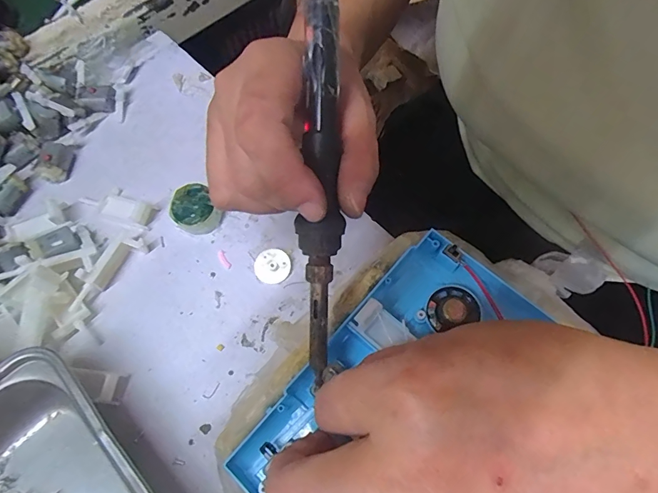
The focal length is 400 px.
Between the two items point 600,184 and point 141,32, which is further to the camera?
point 141,32

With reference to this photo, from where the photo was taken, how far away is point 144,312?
26.4 centimetres

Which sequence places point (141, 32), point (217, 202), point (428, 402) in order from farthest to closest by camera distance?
point (141, 32) > point (217, 202) > point (428, 402)

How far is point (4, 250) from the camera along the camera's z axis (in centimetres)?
26.7

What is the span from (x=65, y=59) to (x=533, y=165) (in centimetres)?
37.4

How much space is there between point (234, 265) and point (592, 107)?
0.221 m

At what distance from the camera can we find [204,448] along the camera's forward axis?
0.232 metres

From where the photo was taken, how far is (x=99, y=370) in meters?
0.248

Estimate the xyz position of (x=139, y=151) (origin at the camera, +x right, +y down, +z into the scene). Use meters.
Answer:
(-0.145, -0.073, 0.316)

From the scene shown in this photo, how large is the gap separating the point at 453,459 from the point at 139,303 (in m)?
0.225

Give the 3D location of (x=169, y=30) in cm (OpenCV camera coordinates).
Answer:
(-15.2, -20.6, 39.0)

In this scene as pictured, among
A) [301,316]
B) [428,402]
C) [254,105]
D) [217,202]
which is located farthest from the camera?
[301,316]

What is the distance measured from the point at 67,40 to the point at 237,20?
161mm

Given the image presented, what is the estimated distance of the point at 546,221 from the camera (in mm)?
288

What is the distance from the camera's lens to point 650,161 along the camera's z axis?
0.172m

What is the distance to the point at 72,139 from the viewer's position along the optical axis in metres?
0.320

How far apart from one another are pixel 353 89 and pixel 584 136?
113 millimetres

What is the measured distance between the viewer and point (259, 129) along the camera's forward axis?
5.93 inches

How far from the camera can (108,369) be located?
0.250m

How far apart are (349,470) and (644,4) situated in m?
0.200

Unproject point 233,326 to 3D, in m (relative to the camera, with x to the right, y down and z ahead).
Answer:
(-0.061, 0.051, 0.260)

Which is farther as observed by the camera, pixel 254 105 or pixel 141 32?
pixel 141 32
